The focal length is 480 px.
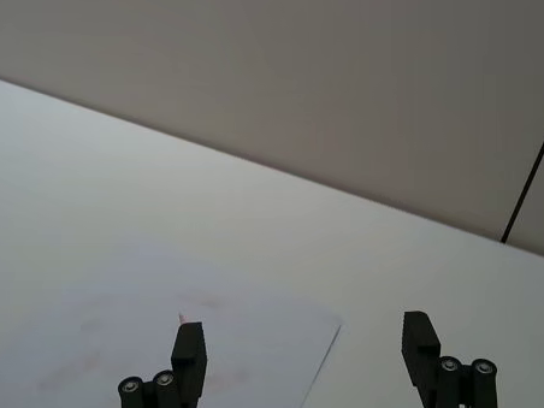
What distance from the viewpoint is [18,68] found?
0.639 m

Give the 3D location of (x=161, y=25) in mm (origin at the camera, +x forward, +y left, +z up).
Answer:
(503, 115, 187)

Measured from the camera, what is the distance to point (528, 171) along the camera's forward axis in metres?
0.388

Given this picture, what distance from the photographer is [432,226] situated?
441 millimetres

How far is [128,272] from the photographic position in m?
0.393

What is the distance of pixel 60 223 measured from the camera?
1.430ft

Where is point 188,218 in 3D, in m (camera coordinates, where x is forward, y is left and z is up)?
(0.446, 0.078, -0.014)

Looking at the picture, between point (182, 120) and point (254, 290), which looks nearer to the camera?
point (254, 290)

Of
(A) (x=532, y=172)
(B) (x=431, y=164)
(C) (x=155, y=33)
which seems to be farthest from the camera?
(C) (x=155, y=33)

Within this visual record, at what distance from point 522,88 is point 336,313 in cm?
22.7

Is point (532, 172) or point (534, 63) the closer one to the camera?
point (534, 63)

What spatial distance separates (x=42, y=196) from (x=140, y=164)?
10.0 cm

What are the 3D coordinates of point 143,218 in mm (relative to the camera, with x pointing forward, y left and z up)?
(444, 118, -14)

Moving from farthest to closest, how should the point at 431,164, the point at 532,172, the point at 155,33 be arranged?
the point at 155,33 → the point at 431,164 → the point at 532,172

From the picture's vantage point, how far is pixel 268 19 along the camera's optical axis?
17.30 inches

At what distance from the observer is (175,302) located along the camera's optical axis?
1.217 feet

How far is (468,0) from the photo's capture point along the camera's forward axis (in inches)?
13.76

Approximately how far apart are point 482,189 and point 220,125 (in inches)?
11.01

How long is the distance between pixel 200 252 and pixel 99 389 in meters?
0.137

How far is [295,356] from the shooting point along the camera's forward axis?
13.21 inches

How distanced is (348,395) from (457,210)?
214 mm

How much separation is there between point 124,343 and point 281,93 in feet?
0.893

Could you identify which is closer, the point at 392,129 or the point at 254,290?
the point at 254,290
